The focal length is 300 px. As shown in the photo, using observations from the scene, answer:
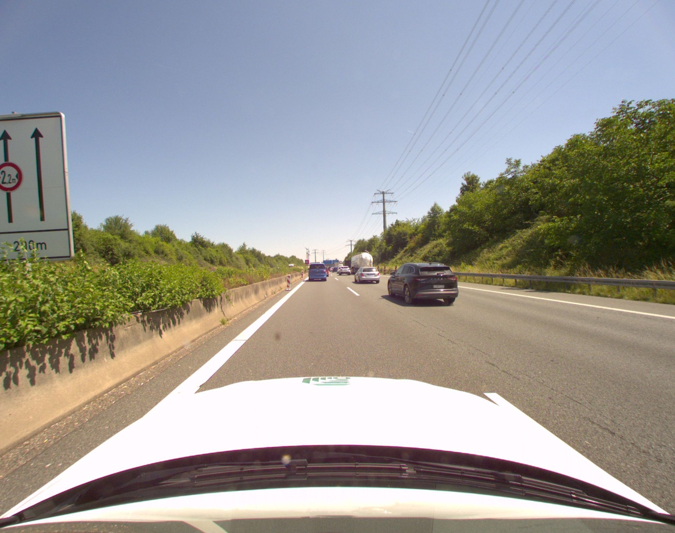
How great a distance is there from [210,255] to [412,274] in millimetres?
70056

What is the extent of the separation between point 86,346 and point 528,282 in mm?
21909

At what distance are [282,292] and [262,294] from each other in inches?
158

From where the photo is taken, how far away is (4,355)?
8.24 feet

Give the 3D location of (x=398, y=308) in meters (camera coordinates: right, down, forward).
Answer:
(2.09, 1.44, 10.59)

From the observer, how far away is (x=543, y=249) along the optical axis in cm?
2400

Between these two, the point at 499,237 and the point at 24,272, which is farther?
the point at 499,237

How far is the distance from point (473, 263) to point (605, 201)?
634 inches

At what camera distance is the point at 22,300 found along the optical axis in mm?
2540

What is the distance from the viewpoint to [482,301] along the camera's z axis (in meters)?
12.0

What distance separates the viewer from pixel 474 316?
28.7 feet

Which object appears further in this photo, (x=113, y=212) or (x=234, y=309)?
(x=234, y=309)

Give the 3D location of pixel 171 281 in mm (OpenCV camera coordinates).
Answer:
(-3275, 288, 5647)

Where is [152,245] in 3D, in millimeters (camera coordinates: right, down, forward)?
(-31837, -3525, 49203)

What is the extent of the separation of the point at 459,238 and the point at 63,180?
42.5 m

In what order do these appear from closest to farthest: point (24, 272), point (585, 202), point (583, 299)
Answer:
point (583, 299) → point (585, 202) → point (24, 272)

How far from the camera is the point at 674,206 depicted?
16.5 meters

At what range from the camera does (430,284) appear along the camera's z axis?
10.9m

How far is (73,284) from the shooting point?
3.71 metres

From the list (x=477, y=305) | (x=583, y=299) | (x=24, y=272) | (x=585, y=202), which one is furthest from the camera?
(x=24, y=272)

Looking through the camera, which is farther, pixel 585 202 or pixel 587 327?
pixel 585 202

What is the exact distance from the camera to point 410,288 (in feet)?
37.5

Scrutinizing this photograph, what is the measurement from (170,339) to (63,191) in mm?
2784
